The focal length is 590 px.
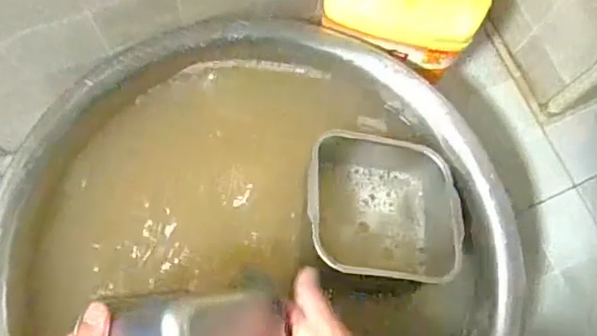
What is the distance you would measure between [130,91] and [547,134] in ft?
1.642

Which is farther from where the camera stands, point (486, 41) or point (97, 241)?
point (486, 41)

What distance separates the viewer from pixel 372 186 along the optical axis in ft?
1.923

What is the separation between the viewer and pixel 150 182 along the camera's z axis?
1.892ft

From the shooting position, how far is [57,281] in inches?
21.28

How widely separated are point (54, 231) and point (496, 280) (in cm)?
40.3

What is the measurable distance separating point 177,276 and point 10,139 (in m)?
0.190

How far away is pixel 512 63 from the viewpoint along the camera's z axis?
75.3 cm

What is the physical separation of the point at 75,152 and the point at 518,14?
21.39 inches

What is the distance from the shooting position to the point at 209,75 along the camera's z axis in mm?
578

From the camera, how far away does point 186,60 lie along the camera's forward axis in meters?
0.572

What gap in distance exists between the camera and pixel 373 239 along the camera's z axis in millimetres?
568

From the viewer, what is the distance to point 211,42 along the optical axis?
572mm

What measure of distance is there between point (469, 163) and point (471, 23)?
0.128m

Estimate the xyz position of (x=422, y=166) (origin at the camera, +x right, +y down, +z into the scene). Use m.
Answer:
(0.124, -0.001, 0.593)

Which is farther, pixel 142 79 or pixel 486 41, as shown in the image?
pixel 486 41

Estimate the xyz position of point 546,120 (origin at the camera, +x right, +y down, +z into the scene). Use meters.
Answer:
(0.308, -0.059, 0.737)

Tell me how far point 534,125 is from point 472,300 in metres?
0.302

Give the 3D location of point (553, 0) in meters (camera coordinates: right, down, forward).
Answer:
(0.301, -0.199, 0.703)

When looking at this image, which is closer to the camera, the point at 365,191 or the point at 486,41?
the point at 365,191

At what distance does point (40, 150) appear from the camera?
53.2 centimetres
